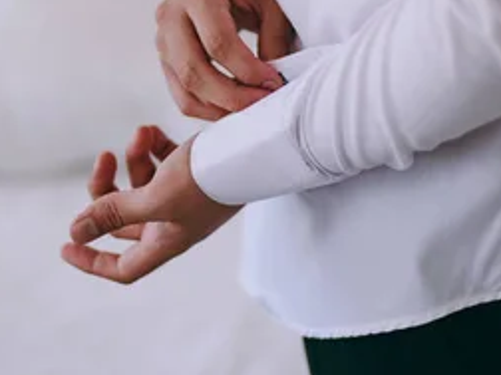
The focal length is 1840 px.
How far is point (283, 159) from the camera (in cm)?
135.7
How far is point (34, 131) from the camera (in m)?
2.477
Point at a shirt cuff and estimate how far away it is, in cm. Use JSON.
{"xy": [257, 147], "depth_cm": 136.3}
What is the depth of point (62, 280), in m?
2.264
